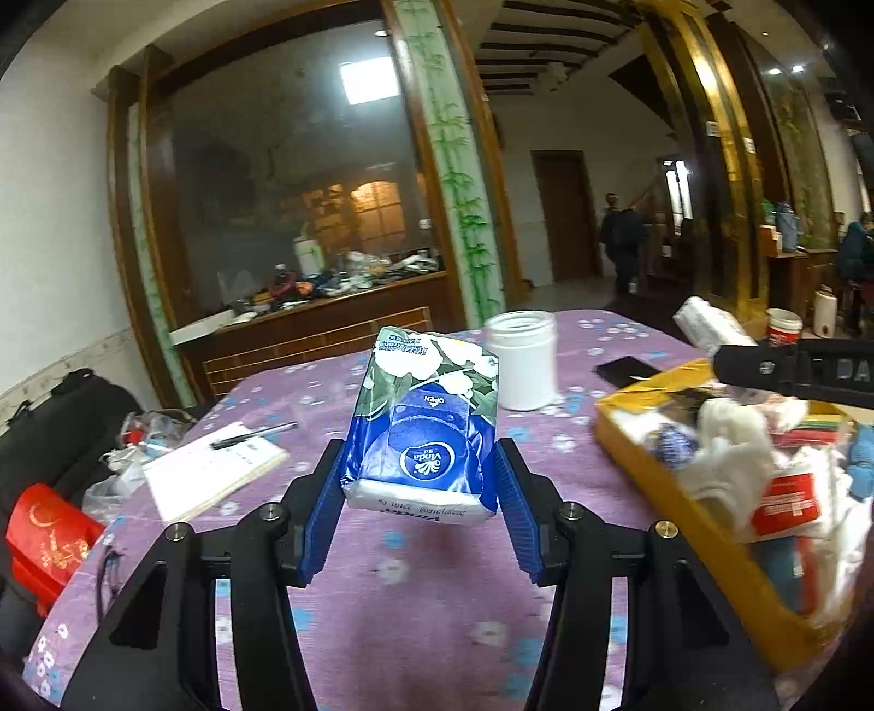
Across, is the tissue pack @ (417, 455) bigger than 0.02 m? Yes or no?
yes
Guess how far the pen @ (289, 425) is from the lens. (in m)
0.473 m
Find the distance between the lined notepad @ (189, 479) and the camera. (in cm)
34.8 cm
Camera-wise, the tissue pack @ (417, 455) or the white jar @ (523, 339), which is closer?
the tissue pack
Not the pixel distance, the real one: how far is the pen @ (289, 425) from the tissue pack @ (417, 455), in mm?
419 mm
